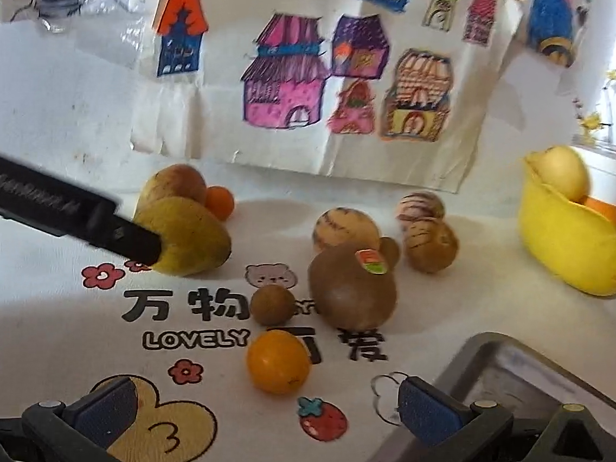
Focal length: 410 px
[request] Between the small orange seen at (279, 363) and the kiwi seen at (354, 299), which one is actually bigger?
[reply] the kiwi
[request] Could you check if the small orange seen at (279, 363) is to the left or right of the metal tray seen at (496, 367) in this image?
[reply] left
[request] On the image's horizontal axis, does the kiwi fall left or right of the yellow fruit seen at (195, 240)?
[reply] right
